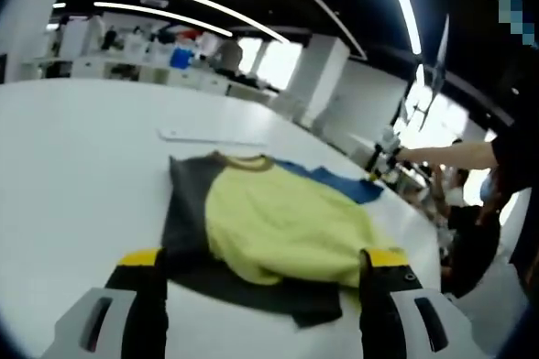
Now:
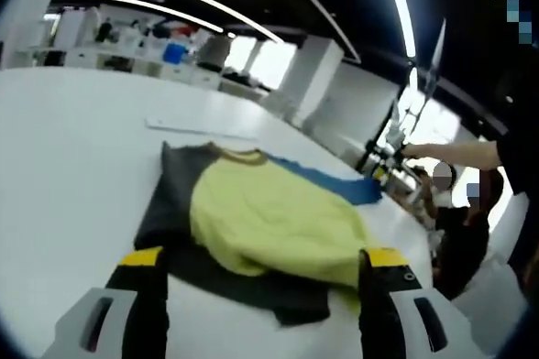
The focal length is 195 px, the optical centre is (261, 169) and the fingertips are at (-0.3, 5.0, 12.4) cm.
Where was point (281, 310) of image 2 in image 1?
[299, 314]
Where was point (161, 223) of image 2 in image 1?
[179, 240]
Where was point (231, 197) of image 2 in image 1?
[242, 207]
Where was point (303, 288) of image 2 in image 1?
[313, 291]
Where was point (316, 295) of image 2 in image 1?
[326, 297]
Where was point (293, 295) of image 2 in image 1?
[306, 298]
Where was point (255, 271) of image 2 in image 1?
[271, 280]
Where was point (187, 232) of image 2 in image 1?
[205, 248]
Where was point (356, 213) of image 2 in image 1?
[363, 215]
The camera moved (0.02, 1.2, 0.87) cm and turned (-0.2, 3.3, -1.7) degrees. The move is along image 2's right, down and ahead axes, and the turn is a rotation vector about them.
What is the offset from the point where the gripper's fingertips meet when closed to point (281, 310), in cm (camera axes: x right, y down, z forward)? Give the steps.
In image 1: (299, 314)
Lens distortion: too large to triangulate
Depth by eye ≈ 13.3 cm
Right of the camera ≈ 1.7 cm
Down from the camera ≈ 12.0 cm
From the fingertips = (right, down, depth) - fingertips = (1.7, 12.0, 13.3) - (-0.3, 5.0, 12.4) = (2.0, 7.0, 0.9) cm
Between the fingers? no
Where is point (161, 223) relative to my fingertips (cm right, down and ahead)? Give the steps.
In image 1: (179, 240)
Lens distortion: too large to triangulate
Depth by eye ≈ 14.3 cm
Right of the camera ≈ -8.3 cm
Down from the camera ≈ 4.5 cm
From the fingertips = (right, down, depth) - fingertips = (-8.3, 4.5, 14.3) - (-0.3, 5.0, 12.4) = (-8.0, -0.5, 1.9) cm
Between the fingers? no
